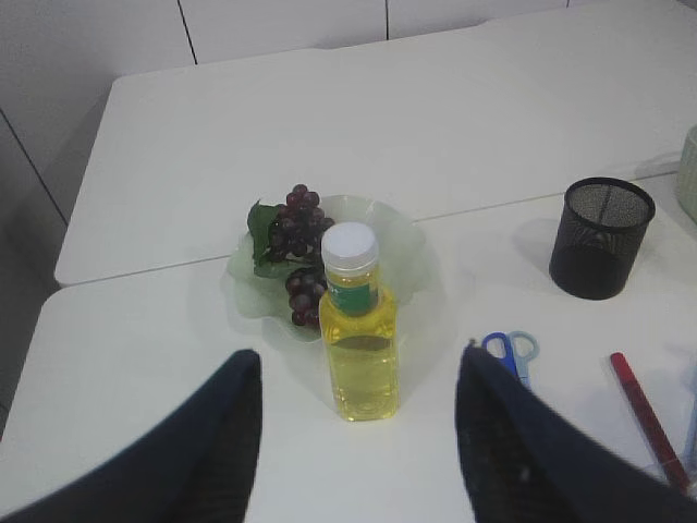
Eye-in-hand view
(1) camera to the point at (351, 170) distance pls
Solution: 781 millimeters
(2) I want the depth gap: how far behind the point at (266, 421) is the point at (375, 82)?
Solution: 470 millimeters
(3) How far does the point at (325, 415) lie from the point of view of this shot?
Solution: 500 millimeters
